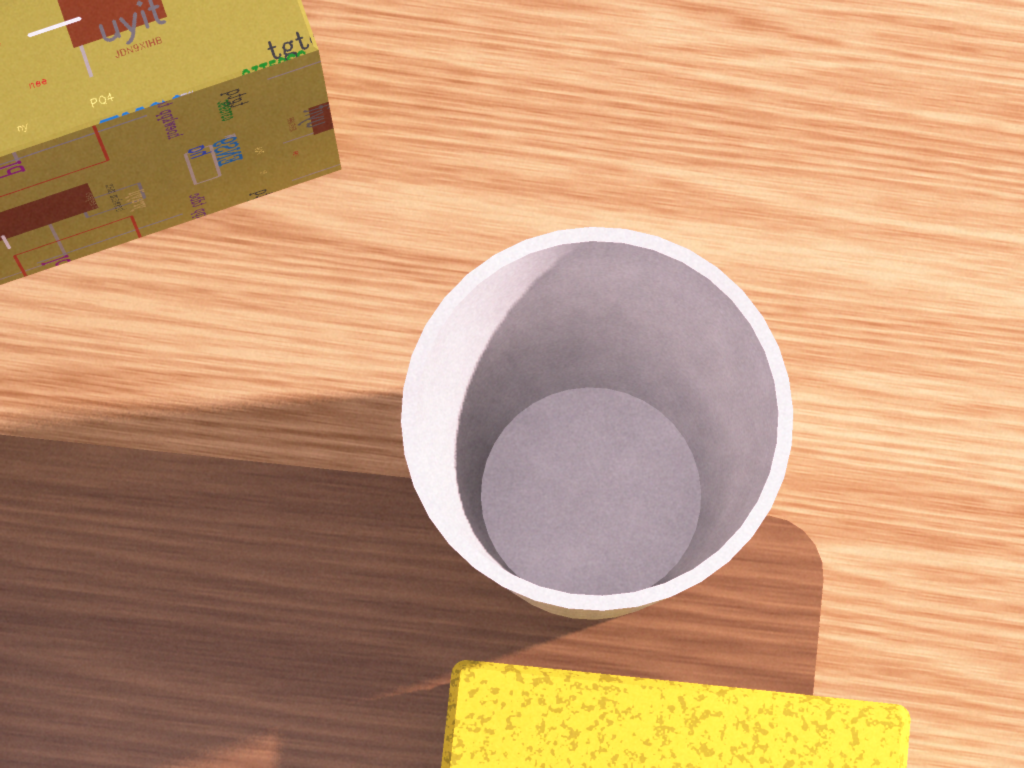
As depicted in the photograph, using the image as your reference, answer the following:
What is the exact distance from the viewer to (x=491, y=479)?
2.718ft

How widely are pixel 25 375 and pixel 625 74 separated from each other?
157mm

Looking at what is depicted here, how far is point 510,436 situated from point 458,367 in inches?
2.37

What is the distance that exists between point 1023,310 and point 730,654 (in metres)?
0.106

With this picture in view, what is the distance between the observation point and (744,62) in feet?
2.802

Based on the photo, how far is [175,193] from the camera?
2.694 feet

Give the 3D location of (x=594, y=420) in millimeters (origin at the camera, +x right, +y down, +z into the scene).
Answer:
(19, 8, 831)

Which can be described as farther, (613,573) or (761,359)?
(613,573)

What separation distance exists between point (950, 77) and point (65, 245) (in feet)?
0.691

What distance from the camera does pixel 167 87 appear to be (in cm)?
75.7

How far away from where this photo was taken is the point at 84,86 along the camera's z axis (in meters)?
0.757

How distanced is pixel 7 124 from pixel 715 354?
0.158 metres

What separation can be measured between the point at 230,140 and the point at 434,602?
0.381 feet

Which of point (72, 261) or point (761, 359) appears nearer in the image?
point (761, 359)

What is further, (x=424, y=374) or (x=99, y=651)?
(x=99, y=651)

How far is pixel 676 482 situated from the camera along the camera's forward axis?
2.717 feet

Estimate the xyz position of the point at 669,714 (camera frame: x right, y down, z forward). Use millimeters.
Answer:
(34, 72, 788)

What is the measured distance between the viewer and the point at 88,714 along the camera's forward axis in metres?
0.821

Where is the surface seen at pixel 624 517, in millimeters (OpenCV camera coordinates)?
(26, 30, 826)

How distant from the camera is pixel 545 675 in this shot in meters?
0.791

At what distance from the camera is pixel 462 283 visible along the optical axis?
0.750 meters
